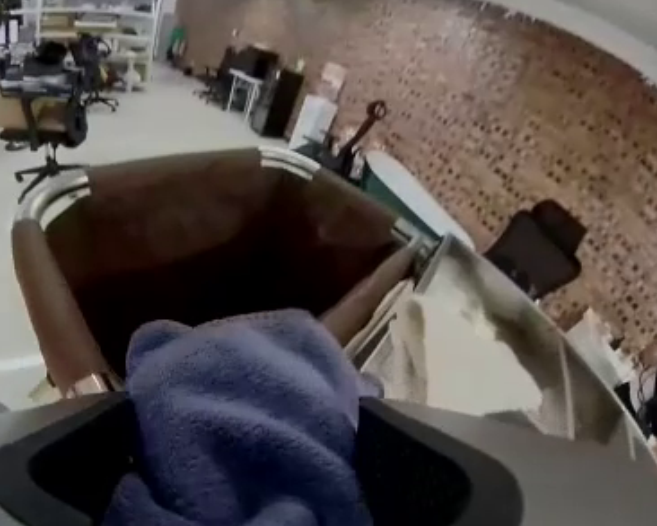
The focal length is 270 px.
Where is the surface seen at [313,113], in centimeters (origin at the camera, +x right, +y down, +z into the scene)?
(-11.5, -187.5, 320.1)

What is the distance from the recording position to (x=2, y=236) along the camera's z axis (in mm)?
883

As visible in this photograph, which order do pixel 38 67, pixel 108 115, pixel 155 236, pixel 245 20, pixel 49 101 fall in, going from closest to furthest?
1. pixel 155 236
2. pixel 38 67
3. pixel 49 101
4. pixel 108 115
5. pixel 245 20

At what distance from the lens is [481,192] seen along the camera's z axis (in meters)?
2.415

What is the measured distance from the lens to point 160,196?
12.66 inches

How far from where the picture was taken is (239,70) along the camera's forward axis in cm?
368.2

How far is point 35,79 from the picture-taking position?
76.8cm

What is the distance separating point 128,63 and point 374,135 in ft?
12.821

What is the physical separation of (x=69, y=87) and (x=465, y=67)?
3.178 meters

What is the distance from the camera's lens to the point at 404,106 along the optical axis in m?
2.721

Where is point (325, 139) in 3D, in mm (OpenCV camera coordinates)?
(20, -1647, 3489)

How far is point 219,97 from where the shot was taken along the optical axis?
426.3cm

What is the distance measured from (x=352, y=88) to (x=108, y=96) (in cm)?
361.4

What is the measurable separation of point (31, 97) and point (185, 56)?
246.99 inches

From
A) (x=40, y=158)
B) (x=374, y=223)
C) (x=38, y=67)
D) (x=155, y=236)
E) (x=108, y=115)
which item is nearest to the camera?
(x=155, y=236)

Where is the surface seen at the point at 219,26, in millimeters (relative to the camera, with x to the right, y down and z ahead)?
(-2128, -5585, 4720)

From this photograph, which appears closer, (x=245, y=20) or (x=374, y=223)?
(x=374, y=223)

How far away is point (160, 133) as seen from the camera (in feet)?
8.433

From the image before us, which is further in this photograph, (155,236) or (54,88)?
(54,88)

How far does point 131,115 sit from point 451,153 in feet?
12.393

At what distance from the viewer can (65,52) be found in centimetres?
86.0

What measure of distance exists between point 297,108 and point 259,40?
1.866m

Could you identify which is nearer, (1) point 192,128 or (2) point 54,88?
(2) point 54,88
